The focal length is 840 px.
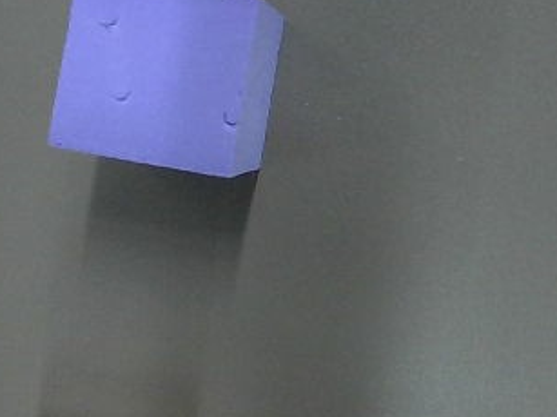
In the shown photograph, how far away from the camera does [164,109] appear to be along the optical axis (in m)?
0.274

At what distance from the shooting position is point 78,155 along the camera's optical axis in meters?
0.343

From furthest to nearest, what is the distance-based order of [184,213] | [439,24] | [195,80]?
[184,213] > [439,24] > [195,80]

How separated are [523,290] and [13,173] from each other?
208 mm

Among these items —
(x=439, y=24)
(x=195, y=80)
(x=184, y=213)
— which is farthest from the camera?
(x=184, y=213)

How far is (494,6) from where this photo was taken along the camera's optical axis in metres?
0.313

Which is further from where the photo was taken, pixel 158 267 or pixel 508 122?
pixel 158 267

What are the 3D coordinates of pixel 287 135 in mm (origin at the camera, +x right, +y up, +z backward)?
(4, 29, -330)

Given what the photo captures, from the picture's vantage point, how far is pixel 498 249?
0.324m

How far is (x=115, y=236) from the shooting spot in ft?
1.130

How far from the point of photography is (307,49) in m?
0.326

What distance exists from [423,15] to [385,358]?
0.444 feet

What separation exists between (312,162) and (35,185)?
112mm

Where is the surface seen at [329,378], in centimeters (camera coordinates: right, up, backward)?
(2.0, -6.6, -33.8)

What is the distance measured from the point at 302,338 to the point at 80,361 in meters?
0.090

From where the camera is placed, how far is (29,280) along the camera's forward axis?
1.152 feet

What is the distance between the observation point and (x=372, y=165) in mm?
327

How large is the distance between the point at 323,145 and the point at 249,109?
52mm

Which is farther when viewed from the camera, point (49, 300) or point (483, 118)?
point (49, 300)

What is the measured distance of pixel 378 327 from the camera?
333 mm

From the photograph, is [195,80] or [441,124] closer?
[195,80]

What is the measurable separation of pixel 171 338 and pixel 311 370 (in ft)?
0.187

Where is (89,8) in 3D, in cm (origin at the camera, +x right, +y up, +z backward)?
(-6.2, 6.6, -27.5)
